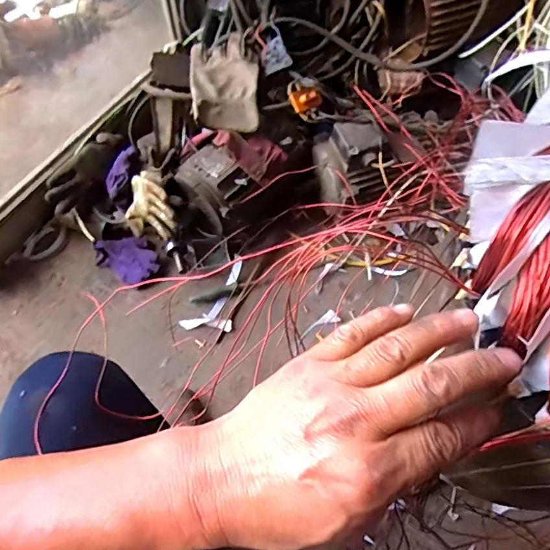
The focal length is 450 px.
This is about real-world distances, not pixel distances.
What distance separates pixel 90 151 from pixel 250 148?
33.5 cm

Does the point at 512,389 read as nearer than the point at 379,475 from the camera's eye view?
No

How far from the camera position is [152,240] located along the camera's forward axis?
3.169 feet

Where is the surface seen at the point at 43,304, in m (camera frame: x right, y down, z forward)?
(-0.467, 0.059, 0.907)

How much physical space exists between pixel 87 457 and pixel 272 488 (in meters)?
0.11

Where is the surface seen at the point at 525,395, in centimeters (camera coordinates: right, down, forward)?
(13.5, 6.5, 24.3)

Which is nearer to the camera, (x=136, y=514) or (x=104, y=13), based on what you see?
(x=136, y=514)

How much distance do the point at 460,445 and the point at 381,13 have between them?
97.4 centimetres

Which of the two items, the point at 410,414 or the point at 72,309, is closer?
the point at 410,414

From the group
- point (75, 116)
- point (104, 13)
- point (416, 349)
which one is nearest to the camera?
point (416, 349)

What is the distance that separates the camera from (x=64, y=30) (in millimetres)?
1170

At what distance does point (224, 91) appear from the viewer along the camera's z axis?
829mm

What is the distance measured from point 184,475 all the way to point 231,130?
68.1cm

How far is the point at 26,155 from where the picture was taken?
3.452ft

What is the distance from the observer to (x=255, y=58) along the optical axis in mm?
879

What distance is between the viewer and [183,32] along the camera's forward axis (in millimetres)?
957

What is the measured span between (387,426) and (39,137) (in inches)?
44.35

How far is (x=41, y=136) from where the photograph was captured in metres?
1.07

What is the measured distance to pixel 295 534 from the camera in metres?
0.21

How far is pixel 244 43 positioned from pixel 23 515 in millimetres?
880

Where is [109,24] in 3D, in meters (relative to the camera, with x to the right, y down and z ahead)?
(-0.448, -0.677, 1.215)

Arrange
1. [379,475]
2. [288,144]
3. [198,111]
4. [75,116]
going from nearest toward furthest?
[379,475], [198,111], [288,144], [75,116]

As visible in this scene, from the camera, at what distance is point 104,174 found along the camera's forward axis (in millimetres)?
935
